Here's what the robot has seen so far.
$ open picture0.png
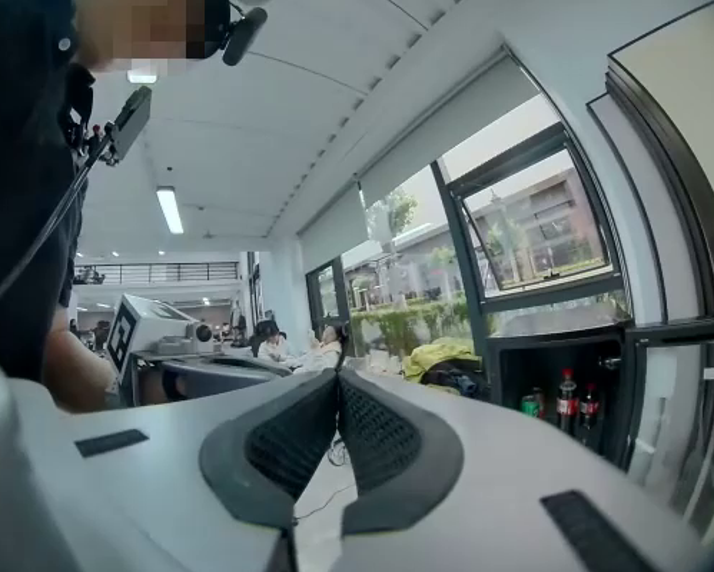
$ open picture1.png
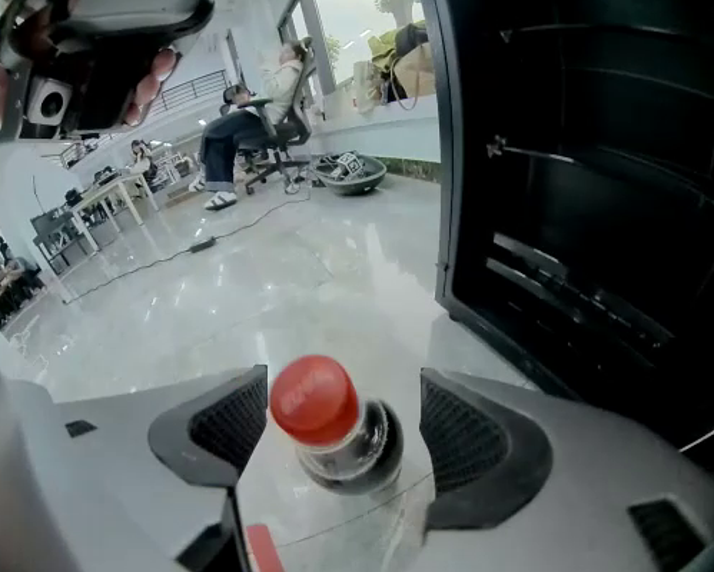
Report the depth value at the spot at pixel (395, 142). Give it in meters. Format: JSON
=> {"value_m": 1.05}
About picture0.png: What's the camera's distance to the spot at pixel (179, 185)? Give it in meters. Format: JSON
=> {"value_m": 1.94}
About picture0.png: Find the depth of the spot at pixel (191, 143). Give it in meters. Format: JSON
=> {"value_m": 1.44}
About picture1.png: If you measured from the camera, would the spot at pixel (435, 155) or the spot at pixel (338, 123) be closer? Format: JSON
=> {"value": "spot at pixel (435, 155)"}
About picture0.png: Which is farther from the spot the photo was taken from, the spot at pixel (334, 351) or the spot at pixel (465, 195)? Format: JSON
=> {"value": "spot at pixel (334, 351)"}
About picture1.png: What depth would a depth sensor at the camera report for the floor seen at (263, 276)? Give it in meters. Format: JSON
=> {"value_m": 0.56}
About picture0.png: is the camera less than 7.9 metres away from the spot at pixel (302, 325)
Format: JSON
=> {"value": true}
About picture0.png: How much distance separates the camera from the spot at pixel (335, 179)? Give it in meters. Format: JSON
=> {"value_m": 2.22}
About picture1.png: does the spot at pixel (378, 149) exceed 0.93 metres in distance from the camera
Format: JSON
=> {"value": true}
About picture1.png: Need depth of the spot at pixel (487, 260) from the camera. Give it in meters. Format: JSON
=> {"value_m": 0.28}
